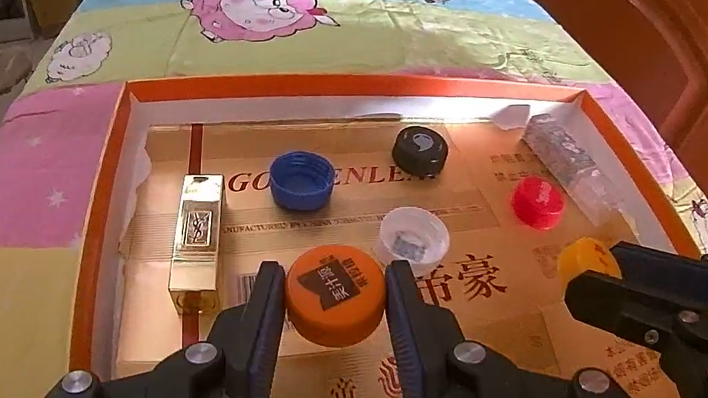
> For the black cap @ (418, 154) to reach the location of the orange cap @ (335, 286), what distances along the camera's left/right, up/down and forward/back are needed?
1.7 inches left, 1.6 inches down, 4.0 inches back
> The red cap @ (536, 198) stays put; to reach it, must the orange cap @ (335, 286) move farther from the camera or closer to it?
farther
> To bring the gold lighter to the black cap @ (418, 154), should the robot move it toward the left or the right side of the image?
right
